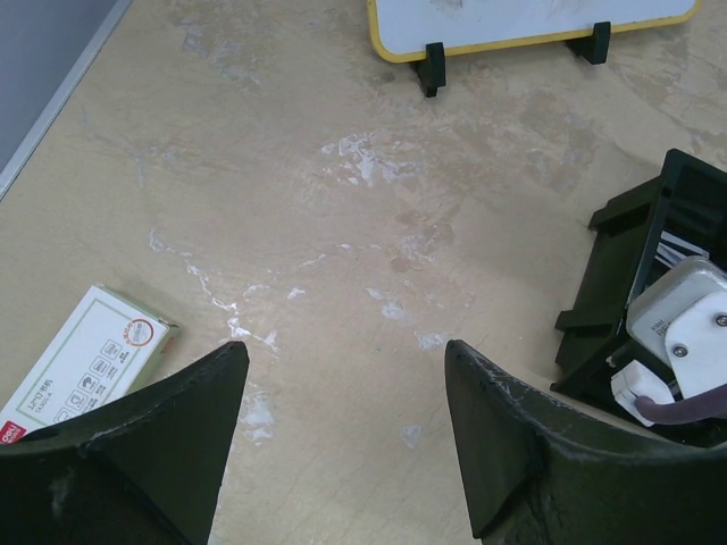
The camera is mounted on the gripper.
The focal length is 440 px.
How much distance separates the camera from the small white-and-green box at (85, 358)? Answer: The camera is 27.0cm from the small white-and-green box at (85, 358).
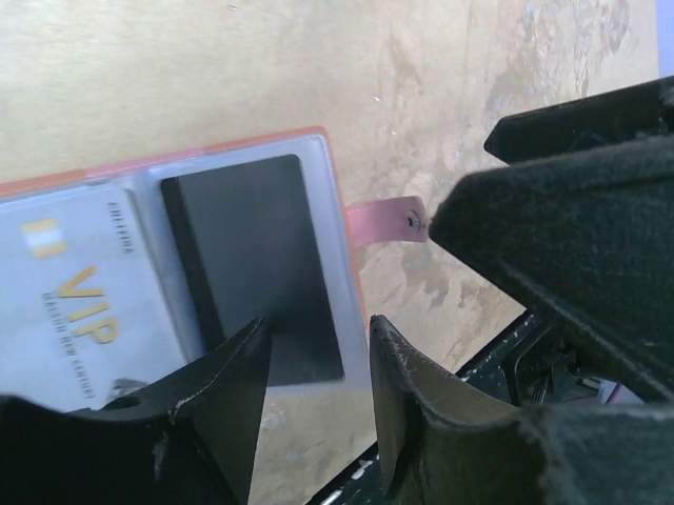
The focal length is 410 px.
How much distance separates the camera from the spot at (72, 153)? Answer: The camera is 13.4cm from the spot at (72, 153).
